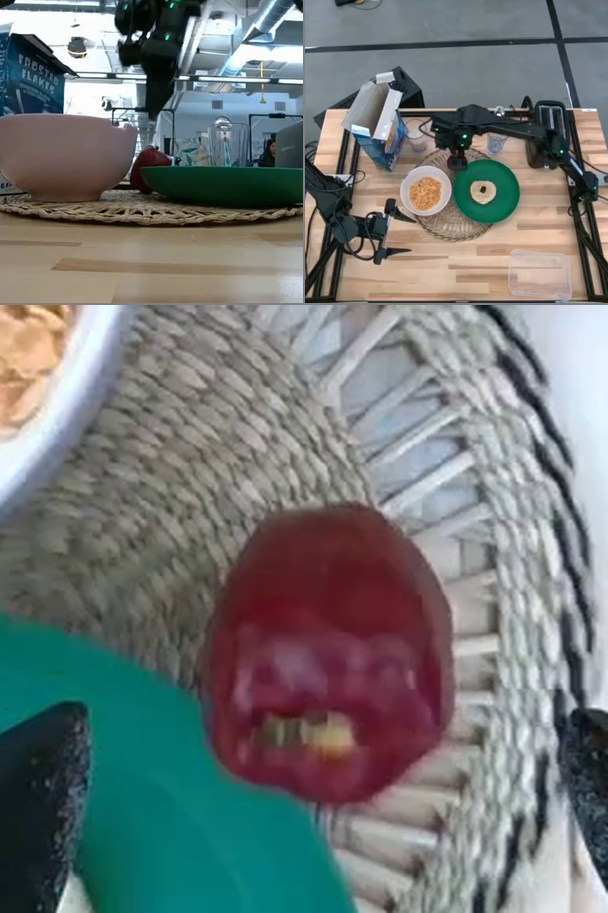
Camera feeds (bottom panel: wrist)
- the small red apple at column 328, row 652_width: 5.7 centimetres.
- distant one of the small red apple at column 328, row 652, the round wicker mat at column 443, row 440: The round wicker mat.
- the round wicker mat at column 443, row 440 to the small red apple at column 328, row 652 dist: 10.5 centimetres.
